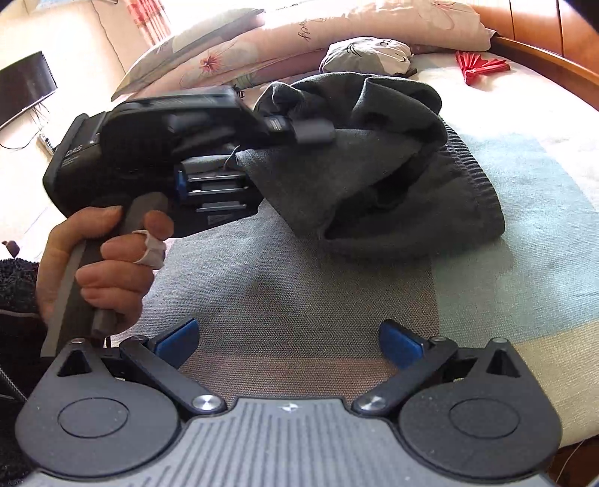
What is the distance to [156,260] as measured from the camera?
0.147m

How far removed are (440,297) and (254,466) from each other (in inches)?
5.71

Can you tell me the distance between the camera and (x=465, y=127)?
262mm

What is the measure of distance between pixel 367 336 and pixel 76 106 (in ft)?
8.393

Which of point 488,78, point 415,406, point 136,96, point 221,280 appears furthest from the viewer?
point 136,96

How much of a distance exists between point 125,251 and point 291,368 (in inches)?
4.40

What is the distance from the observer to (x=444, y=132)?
0.467 ft

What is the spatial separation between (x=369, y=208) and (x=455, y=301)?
79 mm

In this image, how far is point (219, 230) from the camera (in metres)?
0.262

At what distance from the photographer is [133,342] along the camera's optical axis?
0.262 feet

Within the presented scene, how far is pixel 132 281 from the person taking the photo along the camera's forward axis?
13.3 cm

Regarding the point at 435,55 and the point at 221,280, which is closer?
the point at 221,280

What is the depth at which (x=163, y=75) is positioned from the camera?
835mm

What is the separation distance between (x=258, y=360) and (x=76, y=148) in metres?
0.176

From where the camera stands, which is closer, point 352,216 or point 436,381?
point 436,381

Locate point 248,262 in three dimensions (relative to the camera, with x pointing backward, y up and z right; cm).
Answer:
(-21.7, -0.4, -3.2)

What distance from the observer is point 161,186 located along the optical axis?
14.6cm

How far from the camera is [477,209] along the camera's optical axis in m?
0.153

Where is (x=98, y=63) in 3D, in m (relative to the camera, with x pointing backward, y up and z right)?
(-1.604, 1.760, -1.740)

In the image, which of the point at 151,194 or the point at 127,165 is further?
the point at 151,194

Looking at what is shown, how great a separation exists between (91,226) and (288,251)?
5.47 inches

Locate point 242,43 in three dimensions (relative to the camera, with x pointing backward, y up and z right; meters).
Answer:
(-0.678, 0.675, -0.151)

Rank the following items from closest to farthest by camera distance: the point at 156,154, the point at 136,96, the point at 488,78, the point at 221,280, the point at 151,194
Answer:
the point at 156,154 < the point at 151,194 < the point at 221,280 < the point at 488,78 < the point at 136,96
